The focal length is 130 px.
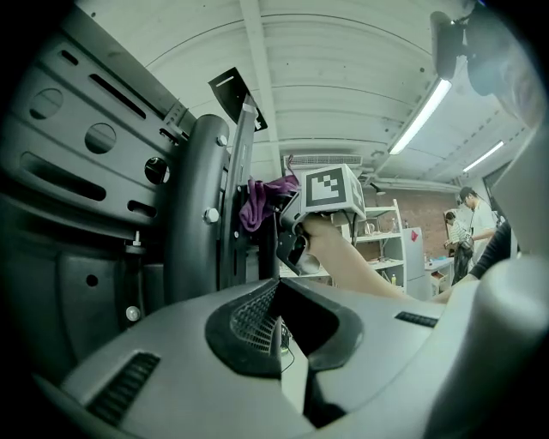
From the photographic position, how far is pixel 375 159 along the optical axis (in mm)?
2039

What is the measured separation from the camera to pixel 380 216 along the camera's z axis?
2220 mm

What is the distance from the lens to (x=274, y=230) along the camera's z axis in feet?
0.981

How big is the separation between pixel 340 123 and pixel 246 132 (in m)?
1.812

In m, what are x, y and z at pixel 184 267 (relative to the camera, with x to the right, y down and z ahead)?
(-0.081, 0.044, 0.094)

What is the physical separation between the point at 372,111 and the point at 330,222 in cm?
202.3

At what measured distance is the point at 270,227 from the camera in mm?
298

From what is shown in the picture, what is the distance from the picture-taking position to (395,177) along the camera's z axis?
80.39 inches

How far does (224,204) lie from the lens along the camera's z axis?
0.206 m

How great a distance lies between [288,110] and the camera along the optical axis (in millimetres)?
1311

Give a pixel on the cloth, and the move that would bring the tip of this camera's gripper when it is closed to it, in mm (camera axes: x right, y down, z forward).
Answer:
(255,201), offset (-50, -81, 134)

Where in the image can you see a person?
(477, 214)

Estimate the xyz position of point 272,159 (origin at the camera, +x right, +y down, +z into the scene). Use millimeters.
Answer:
(-85, -1032, 2209)

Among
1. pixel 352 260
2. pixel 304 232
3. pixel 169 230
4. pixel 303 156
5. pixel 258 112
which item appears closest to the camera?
pixel 169 230

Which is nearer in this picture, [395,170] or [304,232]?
[304,232]

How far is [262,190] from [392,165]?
10.327ft

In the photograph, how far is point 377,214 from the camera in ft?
6.745

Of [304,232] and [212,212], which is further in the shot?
[304,232]

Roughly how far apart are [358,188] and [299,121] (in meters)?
1.778
